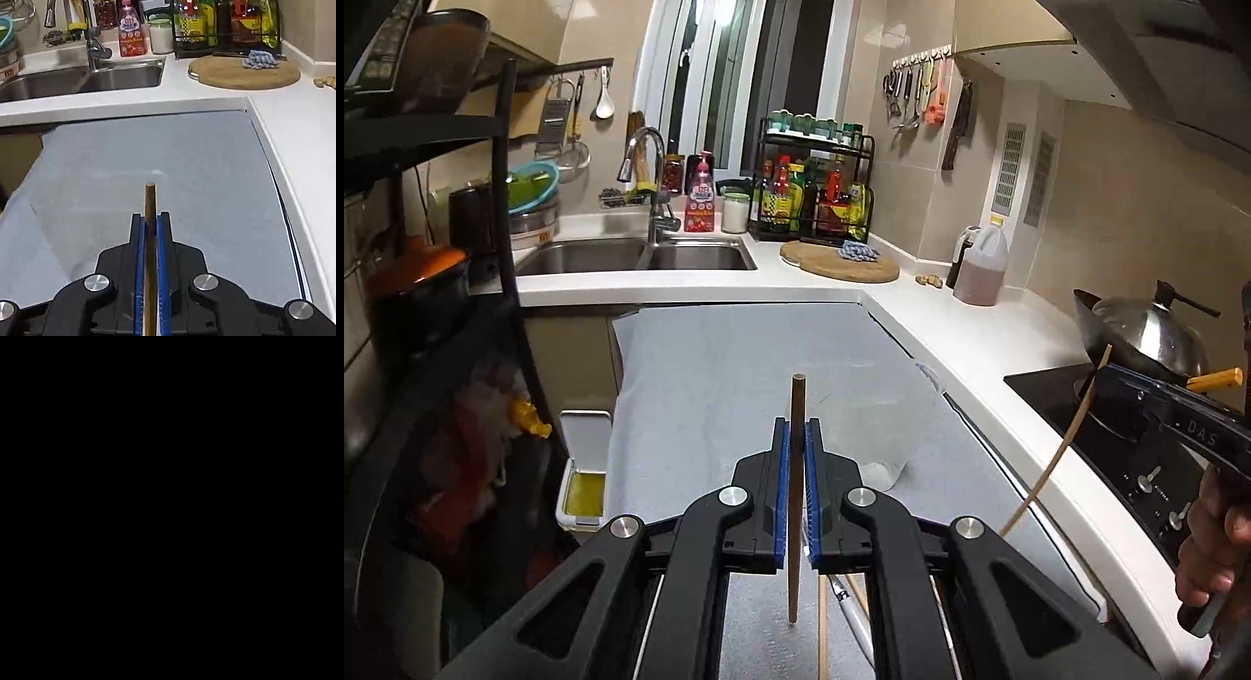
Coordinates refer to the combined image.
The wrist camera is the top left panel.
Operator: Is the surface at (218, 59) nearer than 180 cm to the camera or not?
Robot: yep
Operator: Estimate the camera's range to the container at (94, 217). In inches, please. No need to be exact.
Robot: 12 in
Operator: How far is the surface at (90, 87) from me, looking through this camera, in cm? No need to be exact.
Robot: 105 cm
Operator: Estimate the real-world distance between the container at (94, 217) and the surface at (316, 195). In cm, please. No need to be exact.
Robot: 31 cm
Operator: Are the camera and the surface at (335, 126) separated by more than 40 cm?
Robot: yep
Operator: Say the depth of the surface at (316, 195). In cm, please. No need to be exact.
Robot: 41 cm
